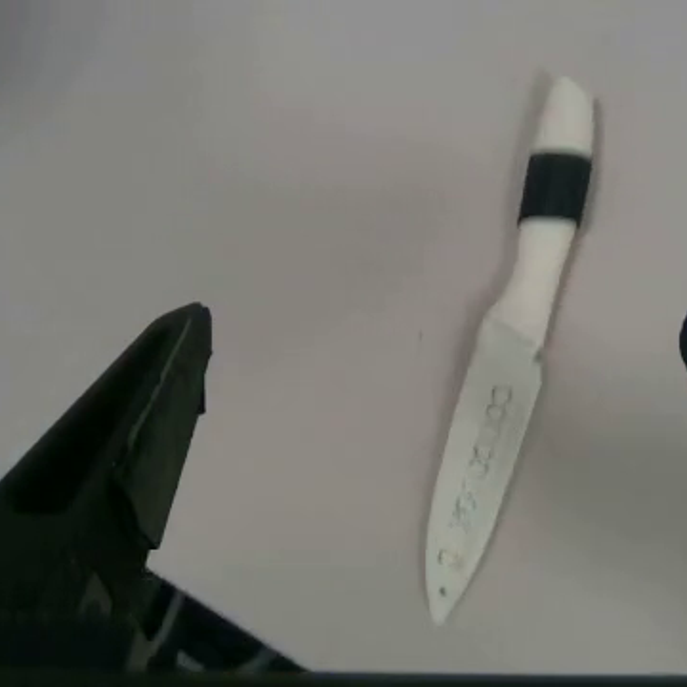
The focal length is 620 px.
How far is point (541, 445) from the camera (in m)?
0.22
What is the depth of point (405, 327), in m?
0.23
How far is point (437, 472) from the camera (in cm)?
22.5
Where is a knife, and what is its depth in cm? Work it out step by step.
Pixel: (497, 394)
Opposite edges: (431, 617), (586, 94)
Span in the image = √((586 − 431)² + (617 − 94)²) = 545 px
Actual span ≈ 19.3 cm
Distance = focal length × actual span ÷ span in the image = 620 × 19.3 ÷ 545 = 22.0 cm
